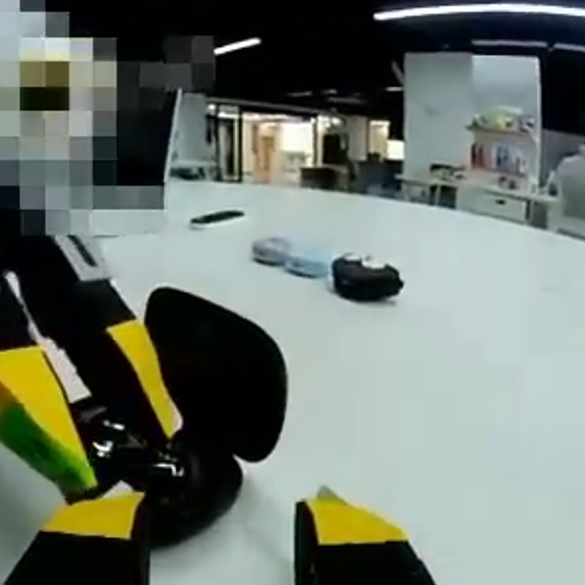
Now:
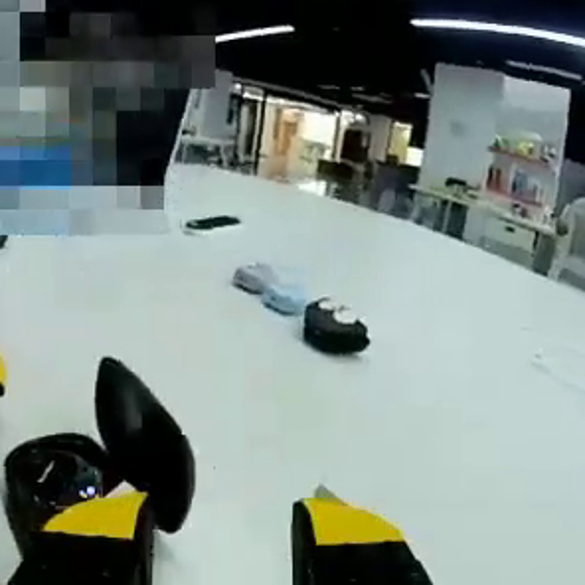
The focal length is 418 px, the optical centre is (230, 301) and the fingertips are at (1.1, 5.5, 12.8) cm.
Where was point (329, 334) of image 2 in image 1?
[359, 283]
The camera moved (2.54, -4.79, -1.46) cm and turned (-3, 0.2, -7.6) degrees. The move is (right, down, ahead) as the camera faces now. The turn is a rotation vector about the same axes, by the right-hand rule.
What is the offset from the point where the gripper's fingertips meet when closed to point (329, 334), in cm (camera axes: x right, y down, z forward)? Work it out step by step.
Same point in image 1: (359, 283)
Lens distortion: small
Without the rotation = (359, 283) rotated by (3, -0.2, 7.6) degrees = (360, 278)
Shift in y = 278 - 334 = -56 px
Pixels from centre = 278 - 301 = -23 px
Depth = (focal length * move down - pixels from centre * move ahead) / shift = (418 * (-4.79) - (-23) * (-1.46)) / (-56) = (-2002.22 - 33.58) / (-56) = -2035.8 / (-56) = 36.4 cm
Right of the camera = (x - centre x) * depth / focal length = (329 - 230) * 36.4 / 418 = 8.6 cm
Down from the camera = (y - centre y) * depth / focal length = (334 - 301) * 36.4 / 418 = 2.9 cm
Offset = (right, down, depth) - fingertips = (8.6, 2.9, 36.4) - (1.1, 5.5, 12.8) = (7.5, -2.6, 23.6) cm
Would closing now pinch that exact spot? no
